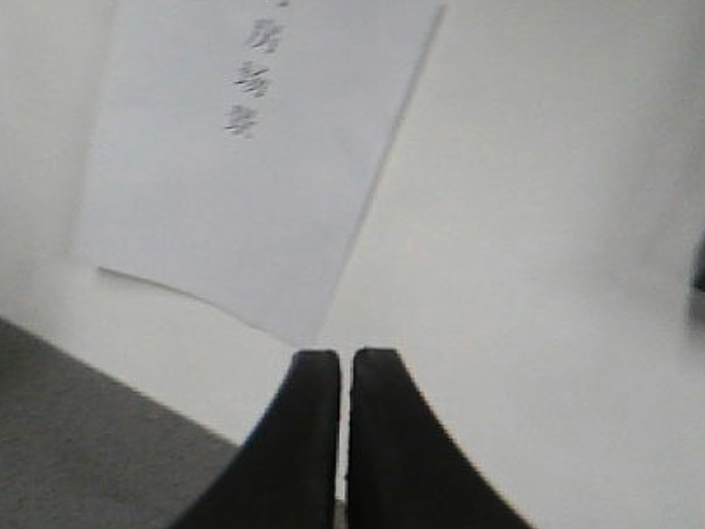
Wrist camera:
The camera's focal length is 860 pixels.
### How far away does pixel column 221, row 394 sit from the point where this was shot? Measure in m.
0.710

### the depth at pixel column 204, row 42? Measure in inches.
23.2

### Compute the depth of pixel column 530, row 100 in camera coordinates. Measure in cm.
52.8

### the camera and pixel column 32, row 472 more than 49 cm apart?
yes

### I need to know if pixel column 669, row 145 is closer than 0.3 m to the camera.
no

